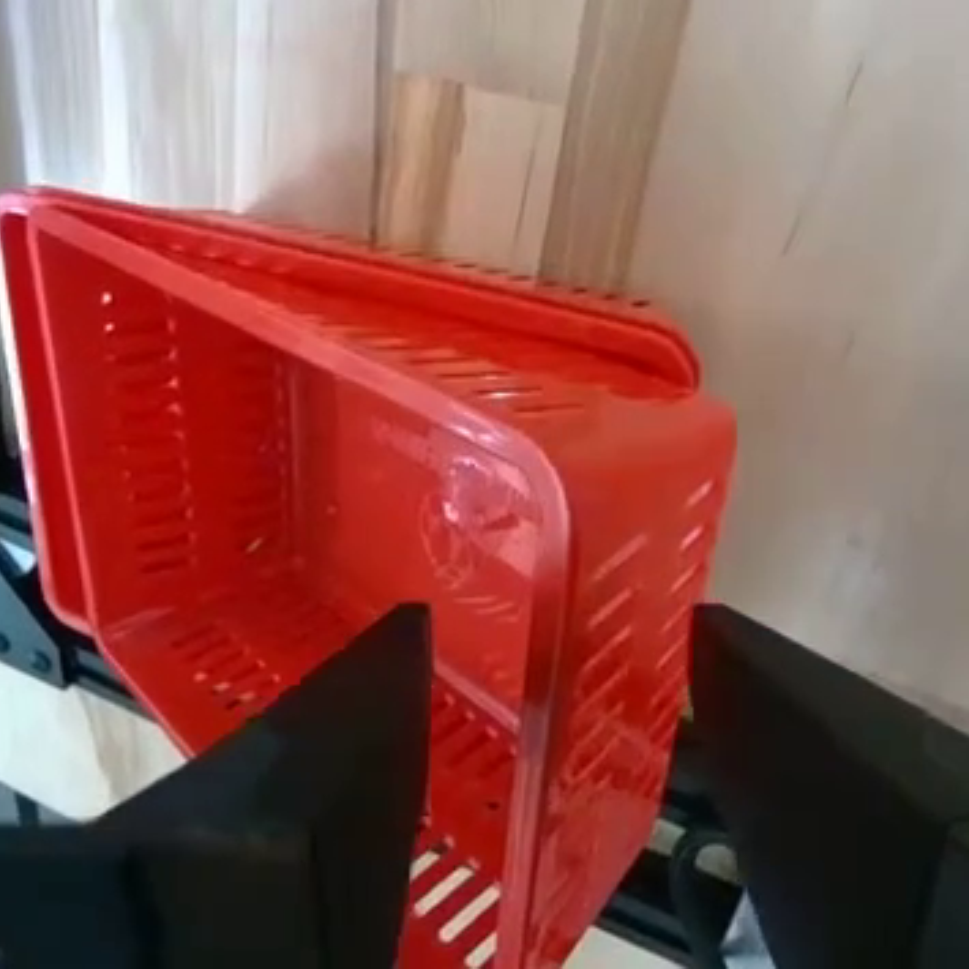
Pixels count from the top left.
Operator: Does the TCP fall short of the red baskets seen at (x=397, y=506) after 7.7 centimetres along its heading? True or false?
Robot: True.
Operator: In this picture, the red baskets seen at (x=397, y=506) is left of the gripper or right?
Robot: That's left.
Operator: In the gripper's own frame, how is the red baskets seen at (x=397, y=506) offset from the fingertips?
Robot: Move the gripper 3.4 centimetres left, 3.4 centimetres down and 13.3 centimetres forward.
